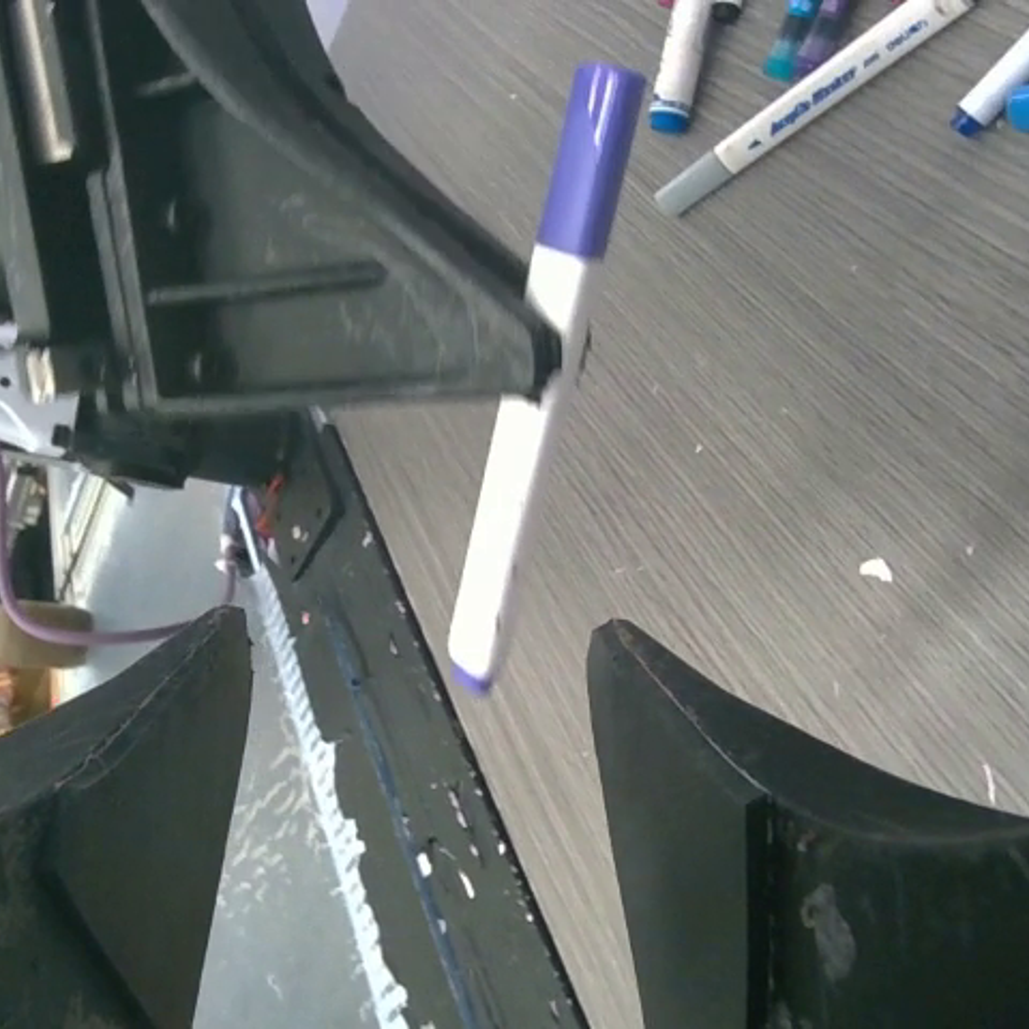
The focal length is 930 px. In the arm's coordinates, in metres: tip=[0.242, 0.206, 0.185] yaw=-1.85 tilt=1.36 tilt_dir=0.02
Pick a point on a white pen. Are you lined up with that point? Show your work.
White pen: at (822, 95)
Where the gripper would land if lowered straight down: (951, 716)
Offset right in the picture: about 0.003 m
Offset up in the picture: about 0.201 m
Picture right, in the arm's axes = (cos(yaw), sin(yaw)) = (cos(-1.85), sin(-1.85)) = (-0.276, -0.961)
Picture up, in the arm's axes = (-sin(yaw), cos(yaw)) = (0.961, -0.276)
Move = offset right * picture right + offset up * picture up = 0.003 * (-0.276, -0.961) + 0.201 * (0.961, -0.276) = (0.192, -0.058) m
Goal = tip + move = (0.242, 0.206) + (0.192, -0.058) = (0.434, 0.148) m
Length of the move = sqrt(0.192^2 + (-0.058)^2) = 0.201 m
Lined up (within 0.02 m)? 0.201 >= 0.02, so no
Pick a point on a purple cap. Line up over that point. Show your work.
Purple cap: at (607, 86)
Where the gripper would land if lowered straight down: (951, 716)
Offset right in the picture: about 0.043 m, ignoring height (the point only appears left of the landing spot because of the viewpoint)
Offset up in the picture: about 0.083 m
Picture right, in the arm's axes = (cos(yaw), sin(yaw)) = (cos(-1.85), sin(-1.85)) = (-0.276, -0.961)
Picture up, in the arm's axes = (-sin(yaw), cos(yaw)) = (0.961, -0.276)
Move = offset right * picture right + offset up * picture up = 0.043 * (-0.276, -0.961) + 0.083 * (0.961, -0.276) = (0.068, -0.064) m
Goal = tip + move = (0.242, 0.206) + (0.068, -0.064) = (0.310, 0.142) m
Length of the move = sqrt(0.068^2 + (-0.064)^2) = 0.093 m
Lined up to begin with (within 0.02 m)? 0.093 >= 0.02, so no
